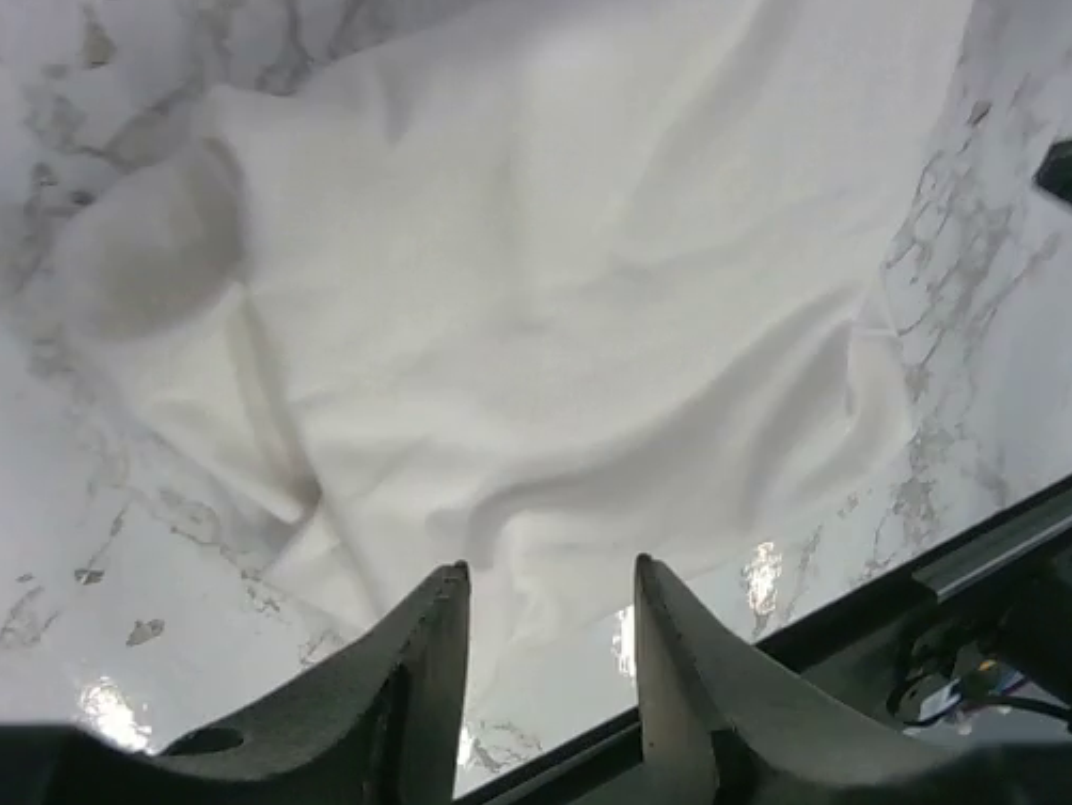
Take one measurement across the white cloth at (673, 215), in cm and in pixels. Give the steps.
True size ≈ 22.7 cm
Opposite edges: (209, 466), (953, 64)
Size in pixels = √((953 - 209)² + (466 - 64)²) = 846 px
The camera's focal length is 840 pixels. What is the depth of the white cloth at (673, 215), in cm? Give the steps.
Depth = focal length · true size / size in pixels = 840 · 22.7 / 846 = 22.5 cm
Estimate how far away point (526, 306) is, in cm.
23.2
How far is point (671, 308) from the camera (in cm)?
25.2
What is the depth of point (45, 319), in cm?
18.8
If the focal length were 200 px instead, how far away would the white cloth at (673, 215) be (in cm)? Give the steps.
Depth = focal length · true size / size in pixels = 200 · 22.7 / 846 = 5.4 cm
